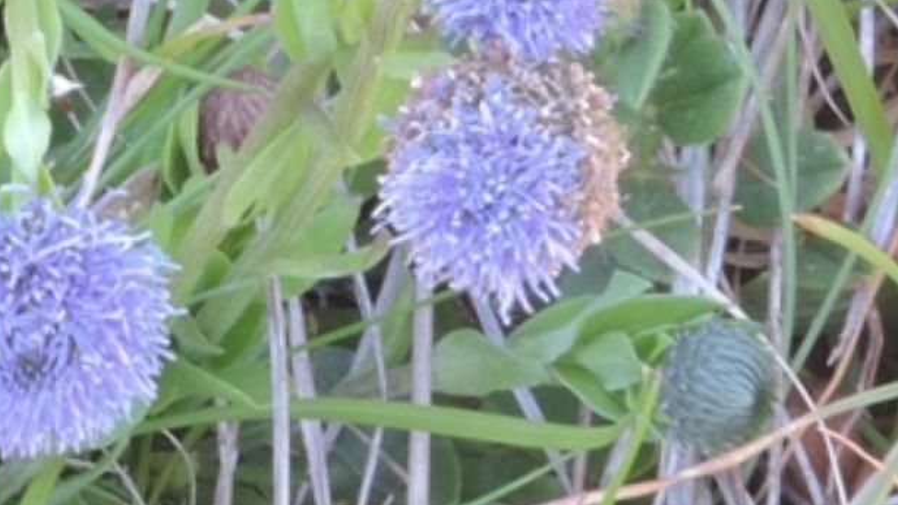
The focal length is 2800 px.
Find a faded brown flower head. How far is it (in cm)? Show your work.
Pixel: (503, 173)
Opposite edges: (453, 286), (563, 57)
Apparent span = sqrt((563 - 453)**2 + (286 - 57)**2) = 254 px
Actual span ~ 1.7 cm
Depth = focal length * actual span / apparent span = 2800 * 1.7 / 254 = 18.7 cm
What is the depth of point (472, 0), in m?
0.185
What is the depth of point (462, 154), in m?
0.188
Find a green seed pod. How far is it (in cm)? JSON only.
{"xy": [718, 387], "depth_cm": 19.7}
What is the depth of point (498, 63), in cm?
19.0
